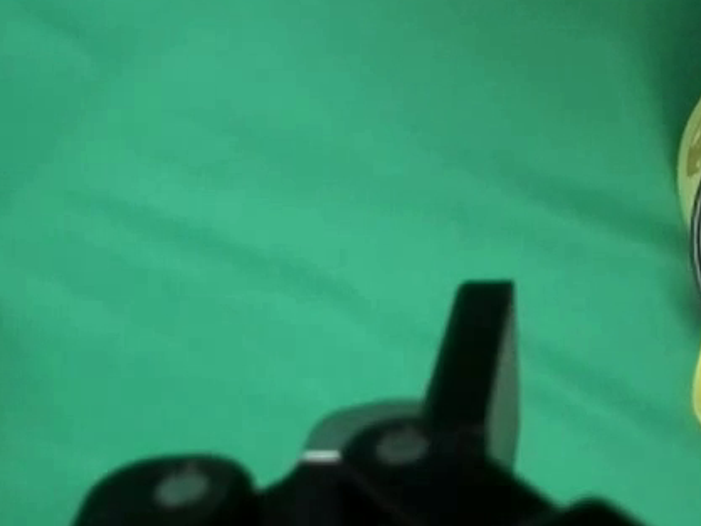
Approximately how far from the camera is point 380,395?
0.43m

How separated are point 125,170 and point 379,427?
31.2cm

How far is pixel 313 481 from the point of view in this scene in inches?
4.77

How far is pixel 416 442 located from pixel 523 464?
0.32 m

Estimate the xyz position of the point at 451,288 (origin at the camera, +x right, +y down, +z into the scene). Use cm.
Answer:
(3.4, 0.9, 41.8)

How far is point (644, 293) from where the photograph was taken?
1.339 feet

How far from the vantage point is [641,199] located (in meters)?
0.40

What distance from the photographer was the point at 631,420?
423mm

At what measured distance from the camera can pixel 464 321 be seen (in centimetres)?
14.4

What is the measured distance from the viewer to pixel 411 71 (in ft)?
1.30

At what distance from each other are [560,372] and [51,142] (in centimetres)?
18.1

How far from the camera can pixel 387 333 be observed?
42.5cm

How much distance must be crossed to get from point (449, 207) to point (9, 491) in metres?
0.18

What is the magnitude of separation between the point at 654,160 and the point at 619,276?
4.2 centimetres

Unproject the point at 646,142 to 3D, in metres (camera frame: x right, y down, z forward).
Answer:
(0.096, -0.039, 0.393)

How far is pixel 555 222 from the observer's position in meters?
0.41

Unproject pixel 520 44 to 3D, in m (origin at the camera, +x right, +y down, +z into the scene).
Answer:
(0.054, -0.070, 0.389)
